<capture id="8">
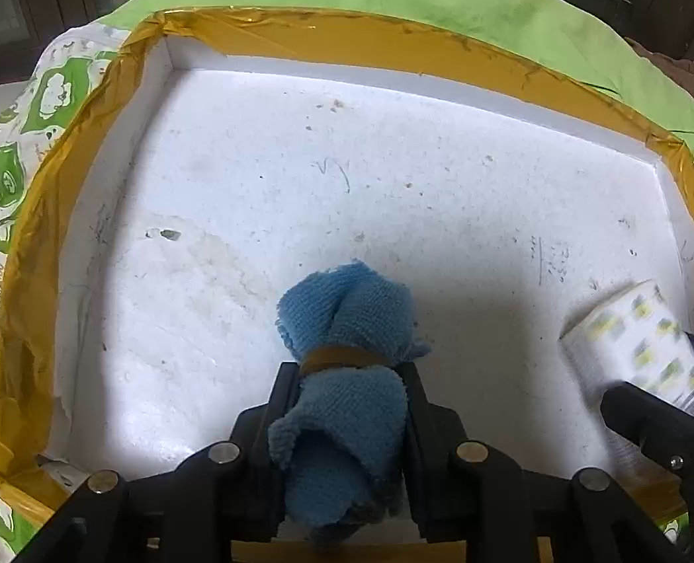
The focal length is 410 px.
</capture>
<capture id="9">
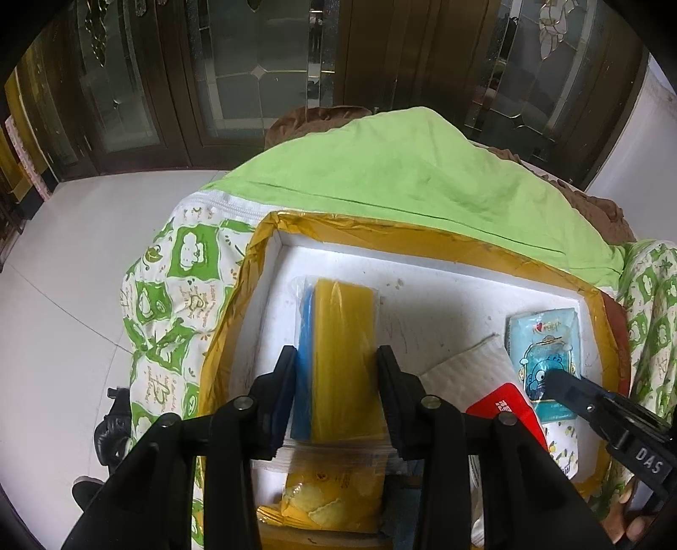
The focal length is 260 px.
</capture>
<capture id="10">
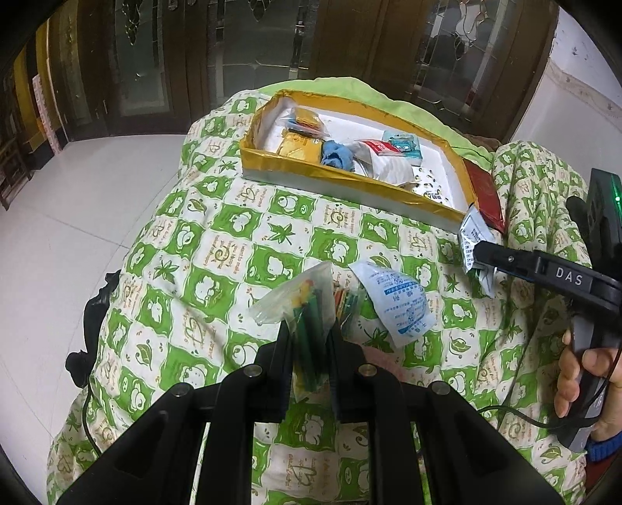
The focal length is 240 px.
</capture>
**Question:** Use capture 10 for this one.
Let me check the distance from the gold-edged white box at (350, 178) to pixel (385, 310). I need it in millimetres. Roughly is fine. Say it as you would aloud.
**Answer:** one hundred thirty-two millimetres

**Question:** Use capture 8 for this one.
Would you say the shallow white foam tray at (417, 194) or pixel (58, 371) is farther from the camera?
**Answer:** the shallow white foam tray at (417, 194)

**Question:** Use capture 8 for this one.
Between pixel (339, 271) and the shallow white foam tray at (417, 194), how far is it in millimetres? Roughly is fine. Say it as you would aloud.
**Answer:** sixty millimetres

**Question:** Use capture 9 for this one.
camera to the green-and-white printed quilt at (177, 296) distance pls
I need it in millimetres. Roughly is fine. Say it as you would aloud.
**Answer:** one hundred sixty-four millimetres

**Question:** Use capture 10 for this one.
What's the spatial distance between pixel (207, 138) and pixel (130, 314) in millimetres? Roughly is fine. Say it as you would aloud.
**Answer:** two hundred seventy millimetres

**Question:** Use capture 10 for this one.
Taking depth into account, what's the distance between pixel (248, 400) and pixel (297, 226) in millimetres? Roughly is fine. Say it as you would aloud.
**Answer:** one hundred eighty-five millimetres

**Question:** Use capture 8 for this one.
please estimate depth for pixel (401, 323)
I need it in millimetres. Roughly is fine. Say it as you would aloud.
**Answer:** one hundred seventeen millimetres

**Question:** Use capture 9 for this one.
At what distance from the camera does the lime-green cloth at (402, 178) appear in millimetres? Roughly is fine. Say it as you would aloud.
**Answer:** one hundred eighty-six millimetres

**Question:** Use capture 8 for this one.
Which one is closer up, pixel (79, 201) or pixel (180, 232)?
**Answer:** pixel (79, 201)

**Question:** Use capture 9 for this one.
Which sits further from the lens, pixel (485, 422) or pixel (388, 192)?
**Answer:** pixel (388, 192)

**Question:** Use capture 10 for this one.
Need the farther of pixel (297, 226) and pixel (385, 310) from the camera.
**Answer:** pixel (297, 226)

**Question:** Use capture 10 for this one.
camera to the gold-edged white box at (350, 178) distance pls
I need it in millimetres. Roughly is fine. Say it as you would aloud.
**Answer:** two hundred twenty-six millimetres

